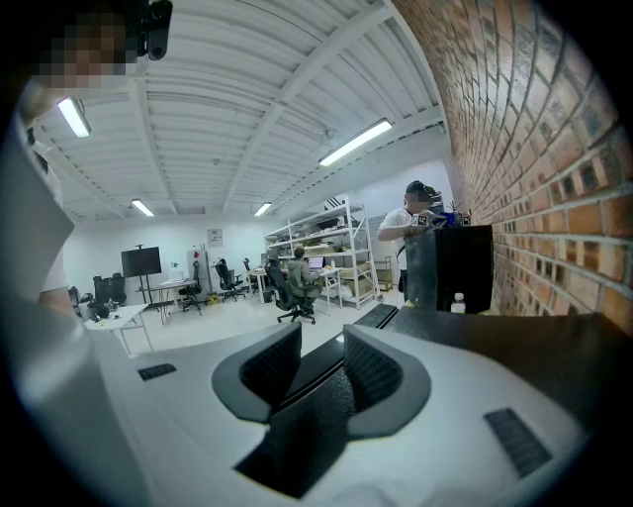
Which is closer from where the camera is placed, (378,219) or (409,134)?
(409,134)

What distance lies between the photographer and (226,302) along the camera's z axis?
3.557 m

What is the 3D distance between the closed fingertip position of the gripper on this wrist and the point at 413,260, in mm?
958

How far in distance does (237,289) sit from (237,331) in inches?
88.93

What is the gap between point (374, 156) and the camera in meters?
2.618

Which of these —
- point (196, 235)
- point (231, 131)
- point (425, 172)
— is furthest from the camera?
point (196, 235)

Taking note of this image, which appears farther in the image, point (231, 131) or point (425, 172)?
point (425, 172)

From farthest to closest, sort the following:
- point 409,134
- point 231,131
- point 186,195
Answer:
point 186,195 > point 409,134 > point 231,131

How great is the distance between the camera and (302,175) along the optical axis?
3401mm

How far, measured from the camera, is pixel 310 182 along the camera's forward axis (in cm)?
356.7

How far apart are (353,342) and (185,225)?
5.331 meters

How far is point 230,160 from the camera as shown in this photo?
226.7 cm

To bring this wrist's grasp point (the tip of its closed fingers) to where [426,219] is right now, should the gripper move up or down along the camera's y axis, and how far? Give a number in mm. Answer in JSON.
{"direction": "up", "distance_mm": 225}

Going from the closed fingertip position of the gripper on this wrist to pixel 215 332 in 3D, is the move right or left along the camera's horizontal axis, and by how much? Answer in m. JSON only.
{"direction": "left", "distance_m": 1.741}

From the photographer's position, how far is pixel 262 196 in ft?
13.953

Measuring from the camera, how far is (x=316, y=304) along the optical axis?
299.2 cm

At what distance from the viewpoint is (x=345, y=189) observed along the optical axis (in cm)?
335.8

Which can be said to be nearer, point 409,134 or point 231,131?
point 231,131

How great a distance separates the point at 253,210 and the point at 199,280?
9.741ft

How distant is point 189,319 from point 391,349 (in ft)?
13.076

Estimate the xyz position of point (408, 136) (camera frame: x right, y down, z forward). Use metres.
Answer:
(1.600, -1.993, 1.988)

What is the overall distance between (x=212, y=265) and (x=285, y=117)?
365.5cm

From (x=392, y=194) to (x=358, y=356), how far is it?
3691 mm

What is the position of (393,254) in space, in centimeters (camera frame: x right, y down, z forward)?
(180.3, 12.1, 333.0)

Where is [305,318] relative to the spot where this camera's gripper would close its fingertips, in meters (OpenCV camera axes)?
(-0.209, 1.134, 2.336)

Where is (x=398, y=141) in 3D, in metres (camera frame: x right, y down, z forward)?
(1.467, -1.984, 2.165)

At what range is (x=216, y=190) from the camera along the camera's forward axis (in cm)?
321.2
